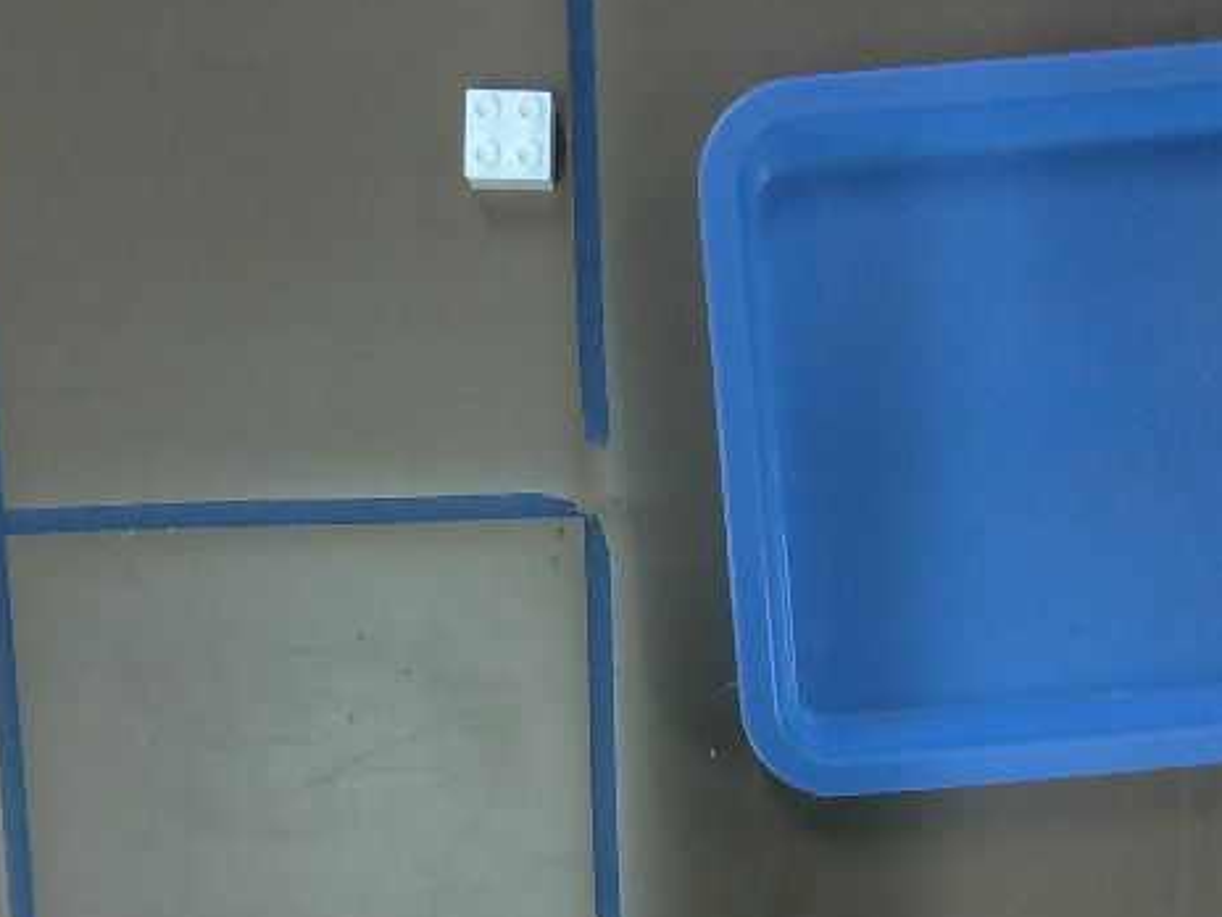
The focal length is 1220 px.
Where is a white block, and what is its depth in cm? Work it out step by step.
Pixel: (509, 122)
Opposite edges: (509, 90), (509, 188)
Span in the image = 188 − 90 = 98 px
Real span ≈ 3.5 cm
Depth = focal length × real span / span in the image = 1220 × 3.5 / 98 = 43.6 cm
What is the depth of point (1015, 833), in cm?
50.2
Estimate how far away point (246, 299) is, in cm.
47.8
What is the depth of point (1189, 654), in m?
0.49
